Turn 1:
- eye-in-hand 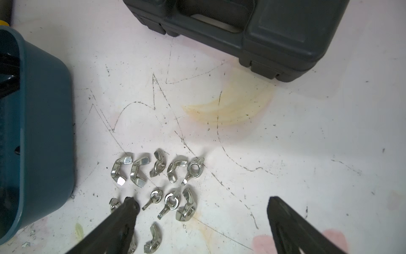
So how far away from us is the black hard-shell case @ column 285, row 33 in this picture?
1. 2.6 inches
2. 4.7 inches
2
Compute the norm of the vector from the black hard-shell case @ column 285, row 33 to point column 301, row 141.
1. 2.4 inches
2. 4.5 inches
2
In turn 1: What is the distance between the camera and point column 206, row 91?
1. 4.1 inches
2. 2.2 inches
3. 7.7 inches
3
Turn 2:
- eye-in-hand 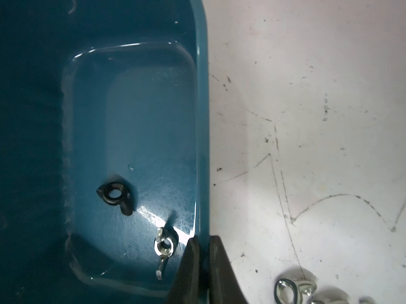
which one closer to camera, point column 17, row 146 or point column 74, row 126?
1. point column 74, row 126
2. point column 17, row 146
2
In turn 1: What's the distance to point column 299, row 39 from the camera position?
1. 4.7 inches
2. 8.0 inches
1
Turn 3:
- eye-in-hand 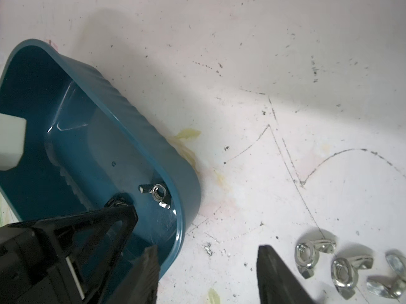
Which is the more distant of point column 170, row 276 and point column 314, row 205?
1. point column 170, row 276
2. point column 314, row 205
1
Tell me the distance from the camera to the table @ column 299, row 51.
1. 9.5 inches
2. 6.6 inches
2
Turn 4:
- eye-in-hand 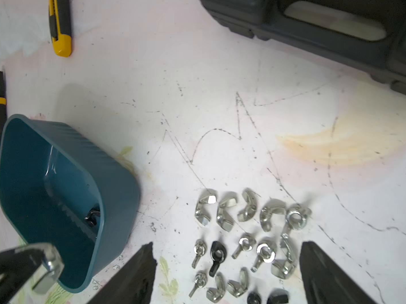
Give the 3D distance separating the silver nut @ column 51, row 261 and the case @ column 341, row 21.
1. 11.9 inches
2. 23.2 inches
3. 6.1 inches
1
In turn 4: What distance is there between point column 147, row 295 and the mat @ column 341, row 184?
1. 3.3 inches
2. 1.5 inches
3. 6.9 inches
3
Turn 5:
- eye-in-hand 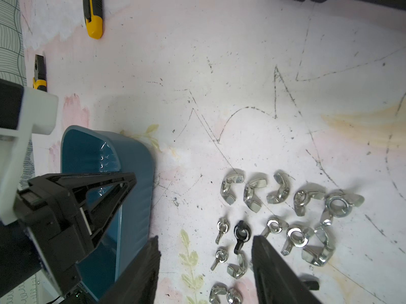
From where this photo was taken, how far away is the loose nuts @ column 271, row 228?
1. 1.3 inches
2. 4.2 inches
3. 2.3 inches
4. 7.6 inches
4
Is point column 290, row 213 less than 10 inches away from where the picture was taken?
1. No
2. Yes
2
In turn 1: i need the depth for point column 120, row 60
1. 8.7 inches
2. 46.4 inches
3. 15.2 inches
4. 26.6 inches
1
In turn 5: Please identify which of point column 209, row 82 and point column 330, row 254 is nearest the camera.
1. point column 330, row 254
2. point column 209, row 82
1
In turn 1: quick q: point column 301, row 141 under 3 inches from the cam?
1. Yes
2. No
2
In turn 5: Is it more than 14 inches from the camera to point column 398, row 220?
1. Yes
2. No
2
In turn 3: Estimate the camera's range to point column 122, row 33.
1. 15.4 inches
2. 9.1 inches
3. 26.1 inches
2
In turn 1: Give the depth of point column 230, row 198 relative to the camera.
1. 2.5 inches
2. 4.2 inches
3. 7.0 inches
3
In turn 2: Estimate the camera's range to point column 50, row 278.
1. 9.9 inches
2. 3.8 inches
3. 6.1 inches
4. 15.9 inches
3
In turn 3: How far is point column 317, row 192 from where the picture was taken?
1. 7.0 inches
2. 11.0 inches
1
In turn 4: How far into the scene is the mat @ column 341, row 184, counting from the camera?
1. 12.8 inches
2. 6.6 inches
2
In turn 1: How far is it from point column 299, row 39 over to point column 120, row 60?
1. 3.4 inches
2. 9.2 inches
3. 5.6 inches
2
